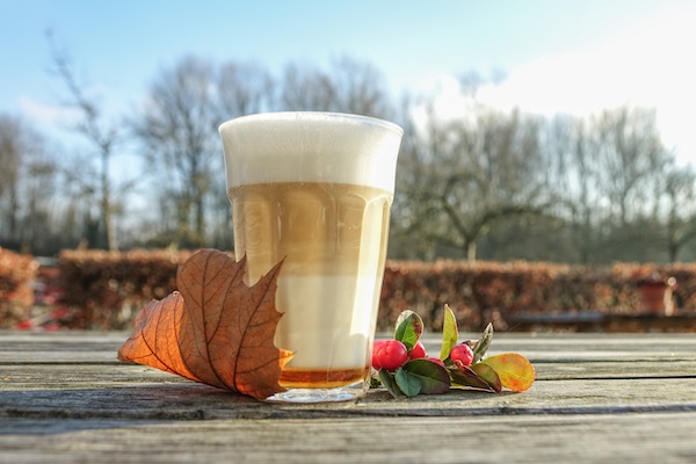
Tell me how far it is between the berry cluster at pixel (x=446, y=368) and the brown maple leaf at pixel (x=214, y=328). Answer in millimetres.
111 millimetres
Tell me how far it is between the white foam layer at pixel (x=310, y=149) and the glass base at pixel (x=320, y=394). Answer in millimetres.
111 millimetres
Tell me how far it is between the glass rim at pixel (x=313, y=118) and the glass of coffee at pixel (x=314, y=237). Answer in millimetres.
54 millimetres
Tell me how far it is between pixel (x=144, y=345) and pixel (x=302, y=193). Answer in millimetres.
101 millimetres
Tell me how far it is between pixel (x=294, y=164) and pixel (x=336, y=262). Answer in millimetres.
49 millimetres
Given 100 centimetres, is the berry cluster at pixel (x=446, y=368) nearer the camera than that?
Yes
